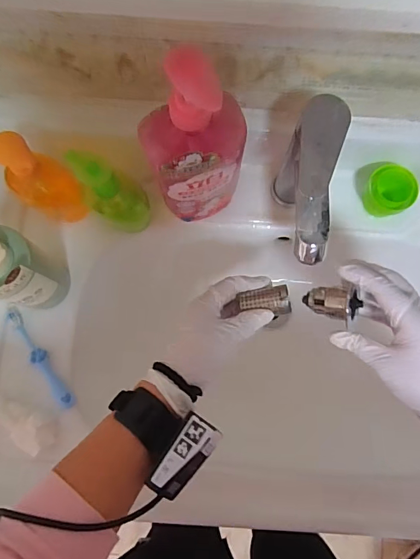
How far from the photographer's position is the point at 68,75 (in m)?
0.45

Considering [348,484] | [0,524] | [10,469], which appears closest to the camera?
[0,524]

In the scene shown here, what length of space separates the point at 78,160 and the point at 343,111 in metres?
0.25

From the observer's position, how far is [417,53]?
0.38 m

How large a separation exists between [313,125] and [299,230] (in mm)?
100

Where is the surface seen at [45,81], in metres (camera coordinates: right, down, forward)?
(-0.187, -0.226, 0.472)

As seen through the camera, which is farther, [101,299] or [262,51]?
[101,299]

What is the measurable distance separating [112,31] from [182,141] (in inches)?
5.17

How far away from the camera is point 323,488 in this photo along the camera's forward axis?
60.7cm

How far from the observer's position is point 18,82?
47.5 centimetres

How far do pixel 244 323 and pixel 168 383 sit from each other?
0.10 meters

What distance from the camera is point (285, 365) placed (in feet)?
2.17

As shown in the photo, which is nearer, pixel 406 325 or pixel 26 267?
pixel 406 325

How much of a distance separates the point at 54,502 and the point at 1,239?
229 mm

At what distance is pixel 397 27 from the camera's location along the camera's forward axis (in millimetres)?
203

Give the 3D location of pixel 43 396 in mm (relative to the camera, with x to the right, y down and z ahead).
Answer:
(-202, 143, 513)

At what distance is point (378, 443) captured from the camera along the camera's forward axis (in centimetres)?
59.7

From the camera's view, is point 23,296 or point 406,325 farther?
point 23,296

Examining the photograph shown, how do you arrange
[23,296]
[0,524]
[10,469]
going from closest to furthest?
[0,524]
[23,296]
[10,469]

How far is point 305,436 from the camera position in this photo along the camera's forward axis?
636 millimetres

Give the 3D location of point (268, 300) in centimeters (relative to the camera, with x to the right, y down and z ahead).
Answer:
(6.2, 2.2, 43.6)

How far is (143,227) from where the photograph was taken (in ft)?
1.78

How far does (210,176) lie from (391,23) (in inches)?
9.14
